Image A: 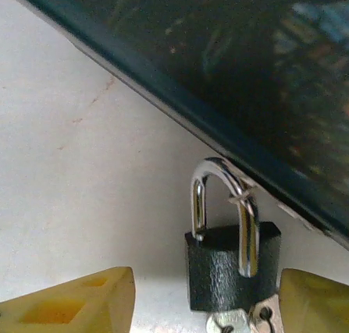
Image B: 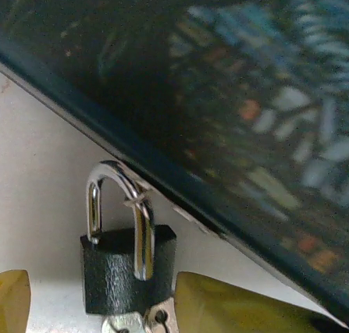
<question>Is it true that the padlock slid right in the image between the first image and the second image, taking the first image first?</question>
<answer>no</answer>
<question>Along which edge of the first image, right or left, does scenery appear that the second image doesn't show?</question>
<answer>left</answer>
